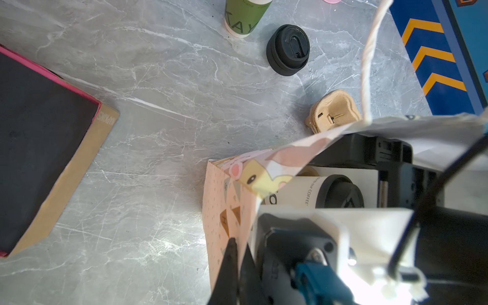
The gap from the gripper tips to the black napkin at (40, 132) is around 0.303 m.
